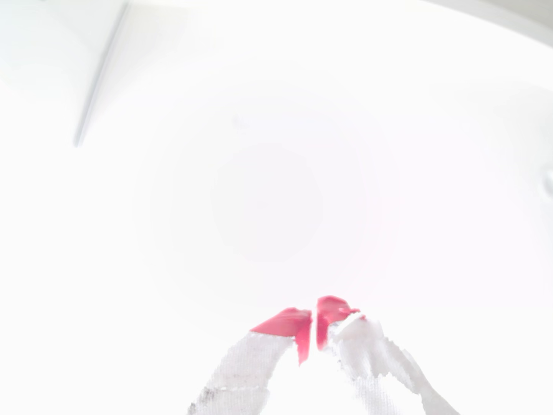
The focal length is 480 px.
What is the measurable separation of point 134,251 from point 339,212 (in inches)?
3.50

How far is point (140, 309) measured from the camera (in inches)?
7.72

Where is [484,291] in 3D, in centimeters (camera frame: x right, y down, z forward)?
(9.3, 3.7, 19.1)

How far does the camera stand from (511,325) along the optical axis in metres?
0.188

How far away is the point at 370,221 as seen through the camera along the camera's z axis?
0.195m

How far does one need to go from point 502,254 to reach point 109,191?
0.586ft

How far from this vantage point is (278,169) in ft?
0.652

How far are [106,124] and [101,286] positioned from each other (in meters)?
0.073

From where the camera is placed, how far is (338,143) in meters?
0.199

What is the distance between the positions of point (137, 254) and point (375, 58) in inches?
5.35

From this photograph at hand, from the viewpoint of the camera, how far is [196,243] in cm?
19.7

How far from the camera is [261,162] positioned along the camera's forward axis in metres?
0.199

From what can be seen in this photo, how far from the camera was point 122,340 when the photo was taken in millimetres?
195

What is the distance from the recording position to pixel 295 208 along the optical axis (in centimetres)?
19.7

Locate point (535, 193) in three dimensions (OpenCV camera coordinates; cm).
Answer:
(12.2, -0.7, 19.3)

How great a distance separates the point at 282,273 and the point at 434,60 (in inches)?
4.67

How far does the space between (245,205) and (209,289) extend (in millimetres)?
38

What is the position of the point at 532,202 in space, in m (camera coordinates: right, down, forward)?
(0.120, -0.003, 0.193)
